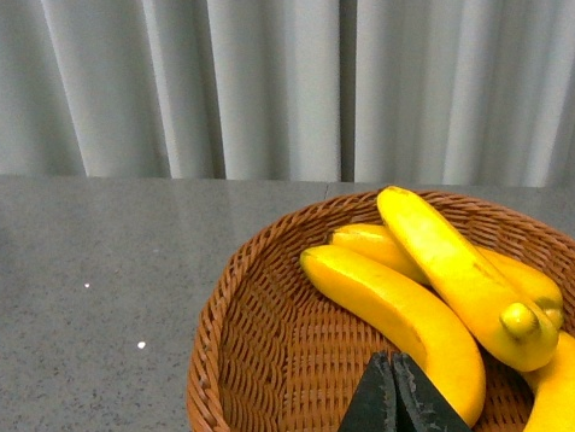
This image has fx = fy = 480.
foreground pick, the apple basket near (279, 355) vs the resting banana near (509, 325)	the resting banana
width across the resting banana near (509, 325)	3.6 centimeters
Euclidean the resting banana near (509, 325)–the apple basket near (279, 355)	15.7 centimeters
